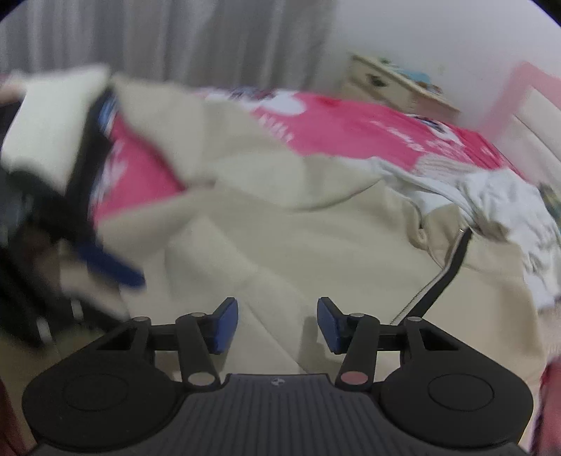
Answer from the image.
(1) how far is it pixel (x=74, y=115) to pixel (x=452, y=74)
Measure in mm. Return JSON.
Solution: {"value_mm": 1531}
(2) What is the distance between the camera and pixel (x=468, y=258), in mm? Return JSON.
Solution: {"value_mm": 246}
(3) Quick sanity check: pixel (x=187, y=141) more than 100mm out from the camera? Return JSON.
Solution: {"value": true}
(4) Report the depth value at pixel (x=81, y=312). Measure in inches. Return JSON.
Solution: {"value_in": 4.3}
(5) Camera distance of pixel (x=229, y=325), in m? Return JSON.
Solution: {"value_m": 0.117}
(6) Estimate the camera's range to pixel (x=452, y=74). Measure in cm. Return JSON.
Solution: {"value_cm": 94.1}
